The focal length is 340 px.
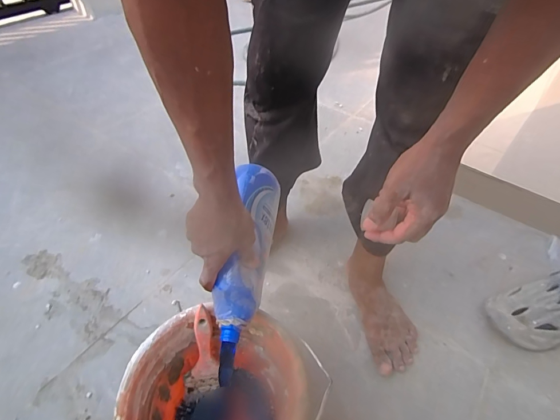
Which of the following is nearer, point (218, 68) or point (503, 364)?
point (218, 68)

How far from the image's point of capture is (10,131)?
3.504ft

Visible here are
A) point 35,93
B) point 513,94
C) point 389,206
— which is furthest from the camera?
point 35,93

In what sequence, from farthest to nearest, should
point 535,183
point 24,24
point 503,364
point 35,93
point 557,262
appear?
point 24,24, point 35,93, point 535,183, point 557,262, point 503,364

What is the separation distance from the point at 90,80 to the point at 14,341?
1.039 m

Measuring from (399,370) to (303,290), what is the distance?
0.230m

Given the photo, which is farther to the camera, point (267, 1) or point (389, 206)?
point (267, 1)

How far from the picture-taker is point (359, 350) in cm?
62.8

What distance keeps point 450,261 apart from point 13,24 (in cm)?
206.6

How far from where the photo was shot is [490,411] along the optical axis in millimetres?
565

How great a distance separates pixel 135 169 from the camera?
953 millimetres

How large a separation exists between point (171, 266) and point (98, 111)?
0.719 meters

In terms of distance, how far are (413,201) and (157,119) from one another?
978 mm

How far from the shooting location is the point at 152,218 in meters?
0.832

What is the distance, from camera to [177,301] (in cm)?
68.1

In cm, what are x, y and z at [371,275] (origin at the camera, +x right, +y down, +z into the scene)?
(17.7, 12.7, 64.7)

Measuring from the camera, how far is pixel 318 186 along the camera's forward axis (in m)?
0.918

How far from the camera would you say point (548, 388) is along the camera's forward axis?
0.584 metres

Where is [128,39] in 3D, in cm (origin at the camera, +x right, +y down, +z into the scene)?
(-69.4, -78.4, 153.5)

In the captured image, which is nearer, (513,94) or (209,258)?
(513,94)

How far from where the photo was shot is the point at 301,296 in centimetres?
70.2

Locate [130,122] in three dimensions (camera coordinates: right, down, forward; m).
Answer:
(-0.491, -0.290, 1.104)

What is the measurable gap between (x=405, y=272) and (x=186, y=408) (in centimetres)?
50.2
